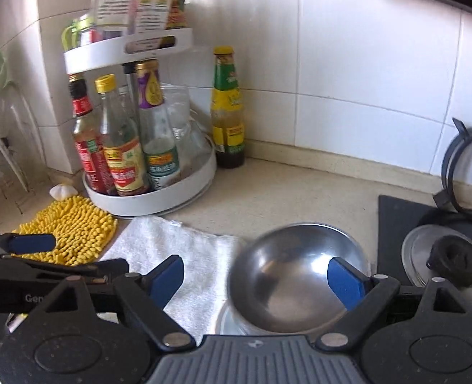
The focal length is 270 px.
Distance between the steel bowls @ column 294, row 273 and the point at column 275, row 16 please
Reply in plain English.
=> About 47.9cm, straight-line.
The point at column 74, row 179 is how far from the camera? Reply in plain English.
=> About 54.9cm.
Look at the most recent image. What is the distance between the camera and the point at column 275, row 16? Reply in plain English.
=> Maybe 44.9cm.
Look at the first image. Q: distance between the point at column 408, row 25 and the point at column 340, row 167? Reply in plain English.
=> It comes to 34.3cm.
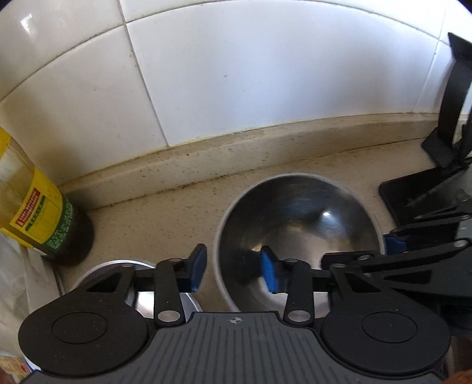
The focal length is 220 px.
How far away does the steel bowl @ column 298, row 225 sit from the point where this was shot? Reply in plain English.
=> It's roughly 16.6cm from the lens.
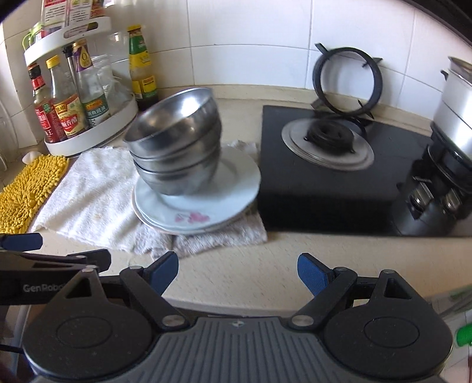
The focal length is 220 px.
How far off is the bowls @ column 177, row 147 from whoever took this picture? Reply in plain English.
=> It's 20.7cm away.
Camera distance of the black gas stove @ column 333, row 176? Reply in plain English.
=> I'd say 34.3cm.
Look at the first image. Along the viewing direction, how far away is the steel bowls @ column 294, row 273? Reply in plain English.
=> Close to 22.5cm.
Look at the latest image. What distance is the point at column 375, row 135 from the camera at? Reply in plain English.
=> Depth: 44.9cm.
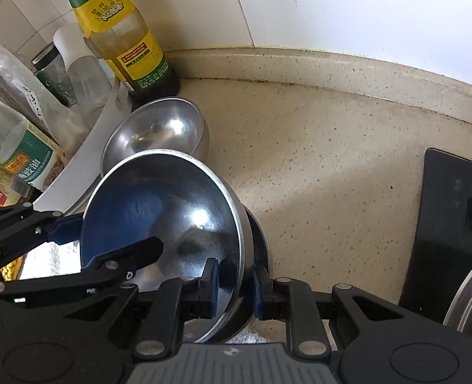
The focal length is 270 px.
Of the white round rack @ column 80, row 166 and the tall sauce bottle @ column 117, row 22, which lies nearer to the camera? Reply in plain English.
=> The tall sauce bottle is closest.
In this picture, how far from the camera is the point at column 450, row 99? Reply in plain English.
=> I'd estimate 20.9cm.
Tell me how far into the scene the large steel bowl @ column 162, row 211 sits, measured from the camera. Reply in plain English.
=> Its depth is about 17.0cm.
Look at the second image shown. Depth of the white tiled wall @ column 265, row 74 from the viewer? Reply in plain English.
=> The white tiled wall @ column 265, row 74 sits about 15.5cm away.
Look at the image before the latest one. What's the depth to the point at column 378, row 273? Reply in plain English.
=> It's 22.9cm away.
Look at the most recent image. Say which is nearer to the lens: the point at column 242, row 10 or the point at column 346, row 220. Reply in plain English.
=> the point at column 346, row 220
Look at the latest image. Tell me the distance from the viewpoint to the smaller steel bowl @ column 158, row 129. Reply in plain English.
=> About 27.5cm from the camera.
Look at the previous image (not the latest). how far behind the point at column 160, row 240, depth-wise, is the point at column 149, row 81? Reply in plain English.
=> Looks like 24.9cm.
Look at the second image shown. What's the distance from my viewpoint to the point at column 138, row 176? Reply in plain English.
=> The depth is 19.7cm.
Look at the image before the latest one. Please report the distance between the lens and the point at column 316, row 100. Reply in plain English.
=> The depth is 53.5cm.
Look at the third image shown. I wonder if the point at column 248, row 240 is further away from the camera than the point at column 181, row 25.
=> No.
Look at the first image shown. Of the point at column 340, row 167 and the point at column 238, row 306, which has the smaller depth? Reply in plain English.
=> It's the point at column 238, row 306.
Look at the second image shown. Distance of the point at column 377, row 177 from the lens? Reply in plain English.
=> Roughly 21.2cm from the viewpoint.
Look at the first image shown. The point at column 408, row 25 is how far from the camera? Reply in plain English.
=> 34.9cm.
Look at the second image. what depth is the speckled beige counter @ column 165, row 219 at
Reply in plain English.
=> 20.6cm.
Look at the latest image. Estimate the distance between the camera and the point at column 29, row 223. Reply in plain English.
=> Depth: 13.3cm.
